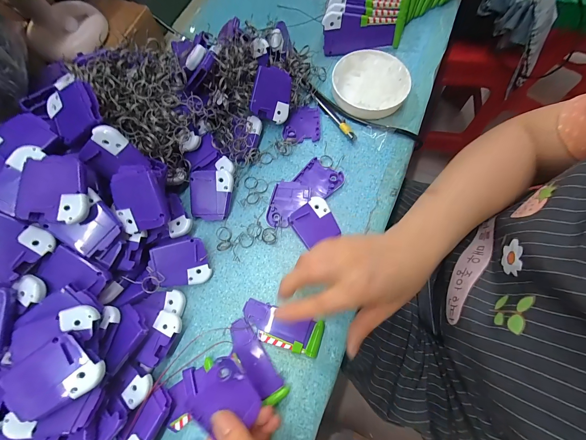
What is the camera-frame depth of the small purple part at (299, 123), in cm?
37.0
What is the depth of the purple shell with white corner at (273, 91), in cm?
34.3
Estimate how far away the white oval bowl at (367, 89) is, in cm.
37.2
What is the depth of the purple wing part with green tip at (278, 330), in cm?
28.4
